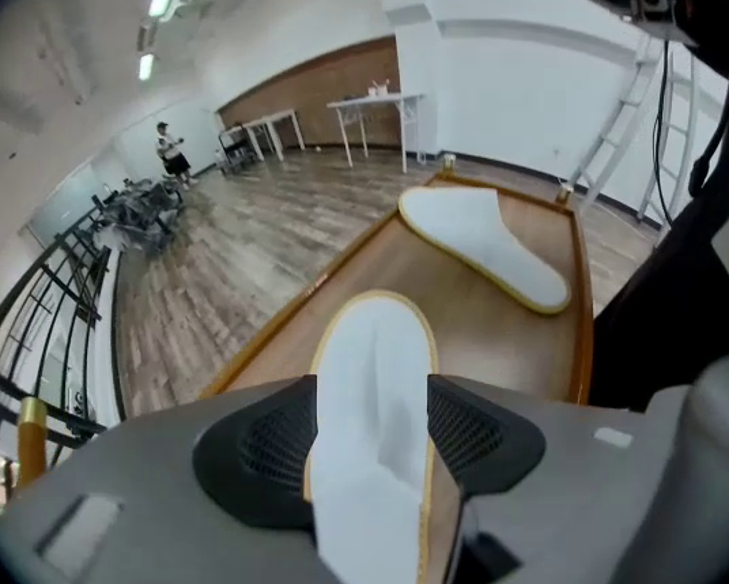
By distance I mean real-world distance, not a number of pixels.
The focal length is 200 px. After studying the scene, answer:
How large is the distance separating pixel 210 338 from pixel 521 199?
1473 millimetres

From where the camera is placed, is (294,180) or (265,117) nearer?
(294,180)

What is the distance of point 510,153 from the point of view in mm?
1567

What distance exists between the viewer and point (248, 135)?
310.7 centimetres

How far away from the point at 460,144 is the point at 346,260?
97.97 inches

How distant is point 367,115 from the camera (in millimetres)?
2138

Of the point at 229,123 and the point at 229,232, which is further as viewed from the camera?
the point at 229,123

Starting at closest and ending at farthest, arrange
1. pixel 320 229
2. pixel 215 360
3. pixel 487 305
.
pixel 487 305 < pixel 215 360 < pixel 320 229

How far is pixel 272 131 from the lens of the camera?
2584mm

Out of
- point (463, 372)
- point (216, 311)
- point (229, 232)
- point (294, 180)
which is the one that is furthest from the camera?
point (294, 180)

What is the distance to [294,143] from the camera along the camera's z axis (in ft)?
10.655

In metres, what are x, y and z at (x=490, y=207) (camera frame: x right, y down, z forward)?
(0.162, -0.108, 0.225)

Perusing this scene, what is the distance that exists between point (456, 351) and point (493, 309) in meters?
0.063

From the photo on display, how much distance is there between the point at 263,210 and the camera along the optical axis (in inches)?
73.67

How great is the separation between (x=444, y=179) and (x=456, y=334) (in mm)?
331

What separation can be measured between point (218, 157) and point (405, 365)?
512.9 cm

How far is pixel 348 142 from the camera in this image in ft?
8.536

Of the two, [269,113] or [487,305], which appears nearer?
[487,305]

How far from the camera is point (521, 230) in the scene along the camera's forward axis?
240 millimetres

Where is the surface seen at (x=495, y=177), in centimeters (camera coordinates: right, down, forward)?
(130.3, -112.5, 163.5)

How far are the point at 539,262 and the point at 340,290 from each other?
0.238m

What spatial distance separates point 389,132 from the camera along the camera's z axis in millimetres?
2190

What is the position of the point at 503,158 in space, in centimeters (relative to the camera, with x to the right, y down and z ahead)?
(148.5, -140.9, 165.5)
